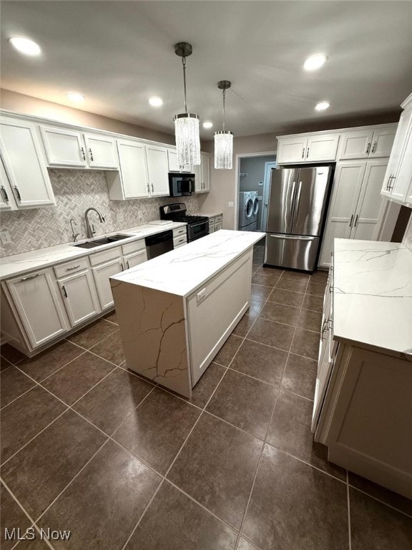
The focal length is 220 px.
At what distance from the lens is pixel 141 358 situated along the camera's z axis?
177 centimetres

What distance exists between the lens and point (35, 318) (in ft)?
6.72

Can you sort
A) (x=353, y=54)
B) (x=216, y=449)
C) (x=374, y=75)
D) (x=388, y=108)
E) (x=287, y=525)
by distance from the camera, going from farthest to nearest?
(x=388, y=108) > (x=374, y=75) > (x=353, y=54) > (x=216, y=449) > (x=287, y=525)

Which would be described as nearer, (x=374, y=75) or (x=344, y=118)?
(x=374, y=75)

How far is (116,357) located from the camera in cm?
212

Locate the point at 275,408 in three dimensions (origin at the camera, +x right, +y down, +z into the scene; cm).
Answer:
(51, 98, 161)

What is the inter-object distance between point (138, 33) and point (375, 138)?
3.29m

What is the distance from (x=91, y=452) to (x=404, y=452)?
1.71 m

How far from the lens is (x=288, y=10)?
3.97 ft

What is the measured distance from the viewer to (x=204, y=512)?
3.61ft

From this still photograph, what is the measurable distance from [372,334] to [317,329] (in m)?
1.59

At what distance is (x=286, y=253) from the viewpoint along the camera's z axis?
3.97 meters

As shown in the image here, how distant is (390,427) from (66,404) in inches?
81.2

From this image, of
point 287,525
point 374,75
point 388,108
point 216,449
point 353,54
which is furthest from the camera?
point 388,108

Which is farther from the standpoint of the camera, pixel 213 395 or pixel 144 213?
pixel 144 213

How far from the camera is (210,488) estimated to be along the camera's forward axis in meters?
1.19

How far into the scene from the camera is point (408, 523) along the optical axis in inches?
41.4

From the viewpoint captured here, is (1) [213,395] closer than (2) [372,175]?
Yes

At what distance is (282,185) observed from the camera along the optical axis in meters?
3.63

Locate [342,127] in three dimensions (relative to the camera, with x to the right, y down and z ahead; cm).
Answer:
(220, -236, 350)

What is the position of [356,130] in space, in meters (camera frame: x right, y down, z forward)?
(2.16, -2.07, 3.13)

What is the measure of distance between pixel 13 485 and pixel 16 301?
1.29 m

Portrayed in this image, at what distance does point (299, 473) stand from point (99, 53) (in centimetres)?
303
